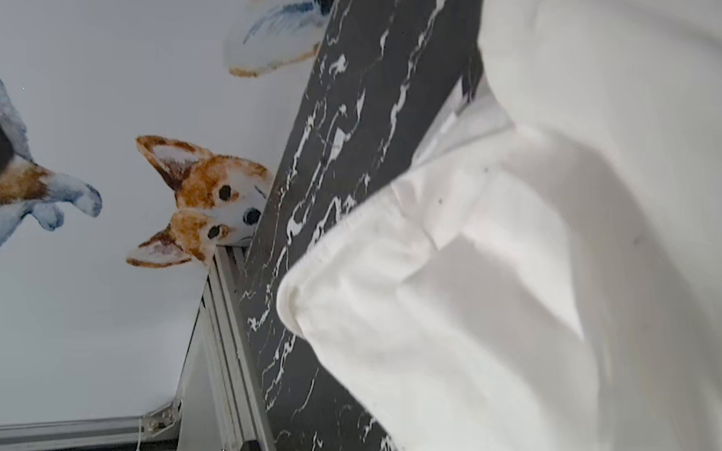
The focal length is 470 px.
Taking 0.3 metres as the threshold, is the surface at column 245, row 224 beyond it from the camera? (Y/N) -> Y
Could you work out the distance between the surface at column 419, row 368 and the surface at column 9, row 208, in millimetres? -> Roughly 408 millimetres
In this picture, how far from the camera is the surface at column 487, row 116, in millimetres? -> Roughly 173 millimetres
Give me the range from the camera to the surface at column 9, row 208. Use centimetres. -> Roughly 40.4 centimetres
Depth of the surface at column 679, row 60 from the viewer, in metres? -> Roughly 0.119 metres
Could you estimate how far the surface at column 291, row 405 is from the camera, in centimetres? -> Roughly 31.7 centimetres
